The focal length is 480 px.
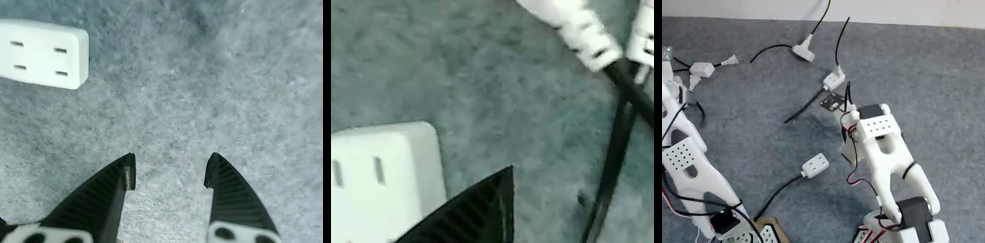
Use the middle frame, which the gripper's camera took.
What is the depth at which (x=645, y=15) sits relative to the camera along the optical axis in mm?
113

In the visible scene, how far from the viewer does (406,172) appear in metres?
0.13

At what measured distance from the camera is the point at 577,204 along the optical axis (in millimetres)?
135

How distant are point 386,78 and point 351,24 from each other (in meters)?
0.02

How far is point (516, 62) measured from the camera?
13.3cm

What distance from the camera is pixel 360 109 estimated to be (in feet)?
0.49

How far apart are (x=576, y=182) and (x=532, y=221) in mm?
18

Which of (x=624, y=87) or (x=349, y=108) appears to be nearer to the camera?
(x=624, y=87)

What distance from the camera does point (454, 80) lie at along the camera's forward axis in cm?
13.9

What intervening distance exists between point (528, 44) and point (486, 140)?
0.03 m

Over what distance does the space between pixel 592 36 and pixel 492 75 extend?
32 mm

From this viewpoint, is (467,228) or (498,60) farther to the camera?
(498,60)

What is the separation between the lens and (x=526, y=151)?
13.7 cm

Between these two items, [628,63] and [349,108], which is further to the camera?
[349,108]

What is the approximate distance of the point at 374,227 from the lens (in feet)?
0.43

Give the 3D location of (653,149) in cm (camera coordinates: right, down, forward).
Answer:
(4.2, 0.7, 12.3)

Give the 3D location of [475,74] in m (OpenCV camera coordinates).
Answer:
(-0.005, -0.013, 0.137)

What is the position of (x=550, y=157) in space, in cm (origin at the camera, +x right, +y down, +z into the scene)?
(1.6, 1.0, 13.5)

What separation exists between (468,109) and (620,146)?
0.147 feet

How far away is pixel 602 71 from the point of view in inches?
4.90
